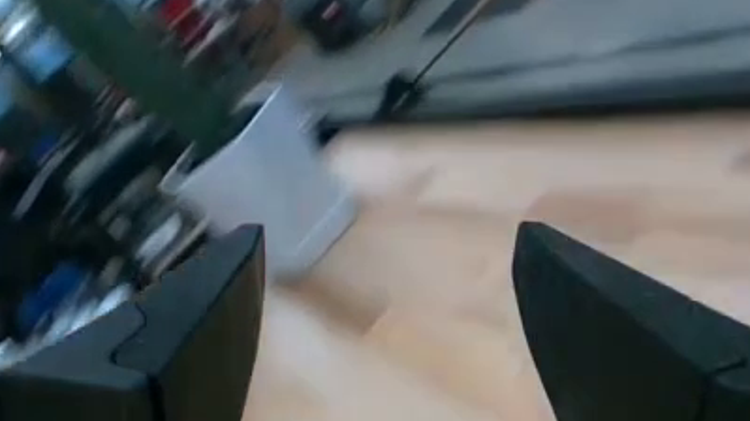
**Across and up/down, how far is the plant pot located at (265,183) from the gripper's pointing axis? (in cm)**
7.2 left, 16.1 down

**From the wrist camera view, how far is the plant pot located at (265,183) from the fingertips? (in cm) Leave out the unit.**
43.1

